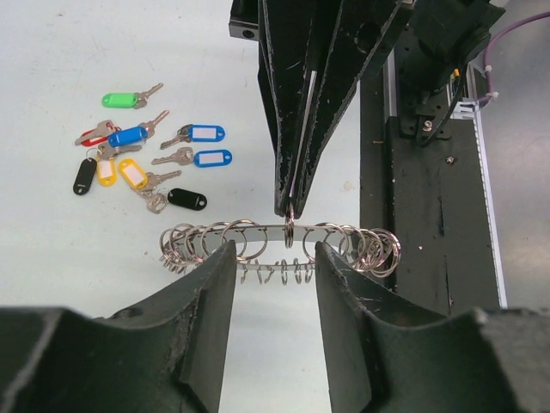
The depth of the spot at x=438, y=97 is 46.3 cm.
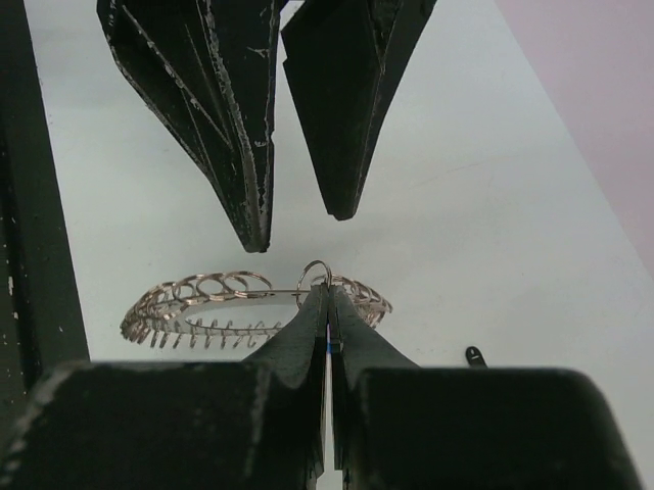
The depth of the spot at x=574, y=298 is 50.8 cm.
